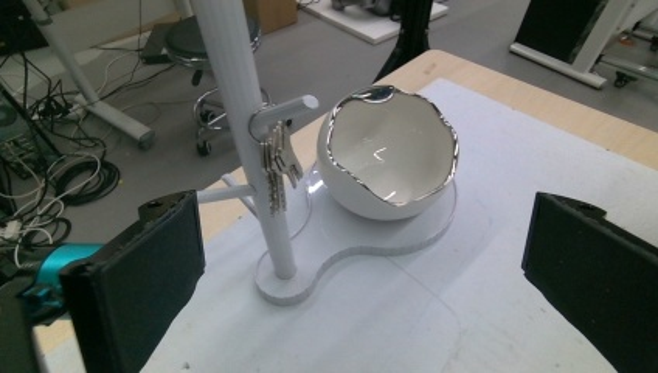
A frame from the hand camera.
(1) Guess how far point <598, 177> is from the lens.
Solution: about 0.402 m
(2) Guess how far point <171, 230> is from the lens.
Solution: about 0.075 m
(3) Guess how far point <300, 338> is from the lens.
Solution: about 0.286 m
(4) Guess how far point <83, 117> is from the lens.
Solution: about 1.559 m
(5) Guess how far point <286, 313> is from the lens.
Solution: about 0.300 m
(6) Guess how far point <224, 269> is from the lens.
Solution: about 0.329 m
